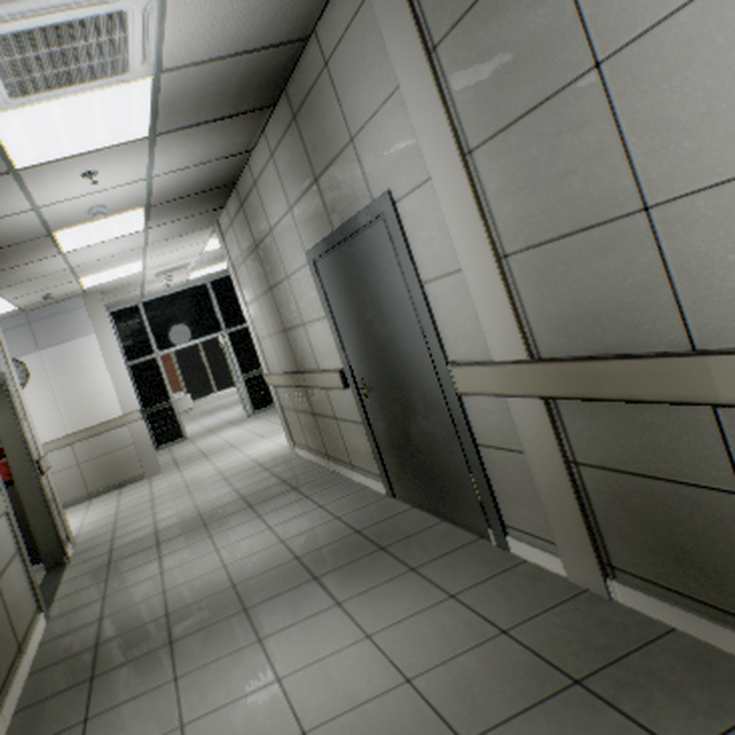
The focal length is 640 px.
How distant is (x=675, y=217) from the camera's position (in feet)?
6.88

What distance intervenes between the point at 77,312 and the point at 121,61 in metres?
8.02

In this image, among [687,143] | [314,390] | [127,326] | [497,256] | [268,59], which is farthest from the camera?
[127,326]

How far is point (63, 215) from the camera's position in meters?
5.56

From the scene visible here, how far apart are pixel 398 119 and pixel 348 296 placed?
1.72 metres

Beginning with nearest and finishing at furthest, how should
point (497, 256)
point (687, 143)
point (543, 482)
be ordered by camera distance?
1. point (687, 143)
2. point (497, 256)
3. point (543, 482)

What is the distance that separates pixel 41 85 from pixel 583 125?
2612mm

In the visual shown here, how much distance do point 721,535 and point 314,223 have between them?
3507mm

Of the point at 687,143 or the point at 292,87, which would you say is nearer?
the point at 687,143

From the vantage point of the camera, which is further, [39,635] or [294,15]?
[39,635]

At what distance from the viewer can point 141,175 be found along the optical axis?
5268 millimetres

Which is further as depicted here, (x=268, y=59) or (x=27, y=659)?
(x=27, y=659)

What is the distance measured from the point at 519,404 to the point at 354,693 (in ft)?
4.98

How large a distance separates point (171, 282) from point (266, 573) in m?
9.16

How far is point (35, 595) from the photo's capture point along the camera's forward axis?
5002 mm

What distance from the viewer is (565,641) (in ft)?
9.54

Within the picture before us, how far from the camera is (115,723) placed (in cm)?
325

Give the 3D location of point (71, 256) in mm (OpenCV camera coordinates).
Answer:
(-3558, -1342, 7231)

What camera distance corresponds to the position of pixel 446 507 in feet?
14.9

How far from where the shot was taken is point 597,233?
240 cm

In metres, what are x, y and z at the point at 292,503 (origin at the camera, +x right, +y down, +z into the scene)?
(-0.77, 1.31, 6.32)

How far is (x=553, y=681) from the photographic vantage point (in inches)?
105

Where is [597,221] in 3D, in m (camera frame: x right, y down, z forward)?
(0.80, -0.53, 2.38)
